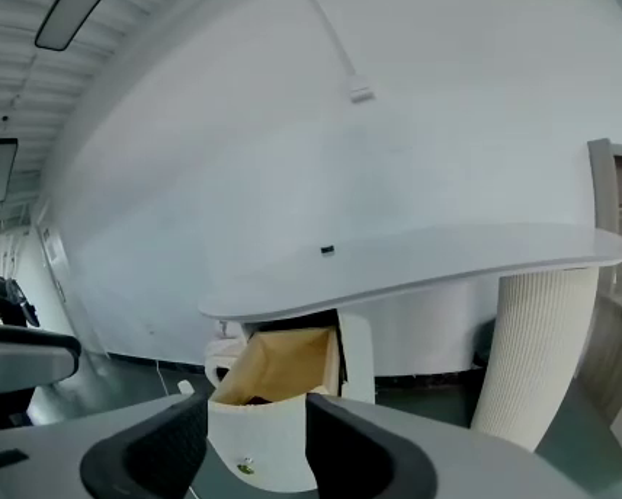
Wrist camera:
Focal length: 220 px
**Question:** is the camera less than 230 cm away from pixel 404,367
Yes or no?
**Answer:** yes

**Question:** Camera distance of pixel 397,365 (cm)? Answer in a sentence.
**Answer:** From the lens, pixel 397,365 is about 98.3 cm away.

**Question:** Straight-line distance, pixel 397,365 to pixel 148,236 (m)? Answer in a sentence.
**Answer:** As the crow flies, pixel 397,365 to pixel 148,236 is 1.615 m.

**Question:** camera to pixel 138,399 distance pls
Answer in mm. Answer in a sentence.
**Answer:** Relative to the camera, pixel 138,399 sits at a depth of 1119 mm.

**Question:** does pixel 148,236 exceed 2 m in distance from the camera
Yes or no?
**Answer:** no

